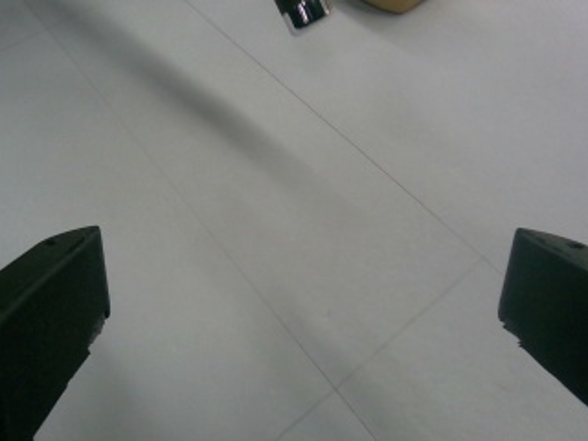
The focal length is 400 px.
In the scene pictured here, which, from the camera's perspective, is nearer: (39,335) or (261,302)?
(39,335)

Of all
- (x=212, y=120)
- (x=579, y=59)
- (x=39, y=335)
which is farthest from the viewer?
(x=579, y=59)

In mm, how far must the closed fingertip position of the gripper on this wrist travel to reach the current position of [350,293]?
81

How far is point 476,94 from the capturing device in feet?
0.795

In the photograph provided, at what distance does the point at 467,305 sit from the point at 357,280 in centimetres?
4.9

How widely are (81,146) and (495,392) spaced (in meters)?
0.241

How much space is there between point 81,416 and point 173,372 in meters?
0.041

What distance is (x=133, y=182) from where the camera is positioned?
21.3cm

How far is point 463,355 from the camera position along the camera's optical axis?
0.570ft

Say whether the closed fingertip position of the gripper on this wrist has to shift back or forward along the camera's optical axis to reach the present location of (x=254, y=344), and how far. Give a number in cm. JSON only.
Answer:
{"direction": "forward", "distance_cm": 6.2}

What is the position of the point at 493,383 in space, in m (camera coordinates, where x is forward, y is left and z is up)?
(0.169, -0.081, -0.067)

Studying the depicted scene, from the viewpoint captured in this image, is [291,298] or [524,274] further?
[291,298]

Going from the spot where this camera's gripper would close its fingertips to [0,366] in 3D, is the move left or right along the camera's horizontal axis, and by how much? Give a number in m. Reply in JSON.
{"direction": "left", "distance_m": 0.043}

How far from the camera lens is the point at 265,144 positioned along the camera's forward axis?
8.87 inches

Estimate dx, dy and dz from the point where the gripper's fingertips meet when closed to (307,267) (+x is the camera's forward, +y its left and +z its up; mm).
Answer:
(79, -5, -16)

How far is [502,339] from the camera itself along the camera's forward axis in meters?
0.177

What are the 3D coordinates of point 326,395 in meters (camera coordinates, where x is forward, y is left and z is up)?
(0.165, -0.013, -0.072)

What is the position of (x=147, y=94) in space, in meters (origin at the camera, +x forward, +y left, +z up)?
(0.243, 0.091, 0.079)

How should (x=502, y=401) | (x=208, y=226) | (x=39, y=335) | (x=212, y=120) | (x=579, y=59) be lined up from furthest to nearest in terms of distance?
1. (x=579, y=59)
2. (x=212, y=120)
3. (x=208, y=226)
4. (x=502, y=401)
5. (x=39, y=335)

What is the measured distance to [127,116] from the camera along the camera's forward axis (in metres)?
0.235

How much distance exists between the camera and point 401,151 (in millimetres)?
223

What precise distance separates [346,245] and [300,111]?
0.292ft

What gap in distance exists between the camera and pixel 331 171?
0.710 ft

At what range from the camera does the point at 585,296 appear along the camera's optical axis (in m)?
0.067

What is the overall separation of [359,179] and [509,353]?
104 mm

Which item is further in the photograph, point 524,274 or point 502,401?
point 502,401

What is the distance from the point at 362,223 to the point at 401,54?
0.413ft
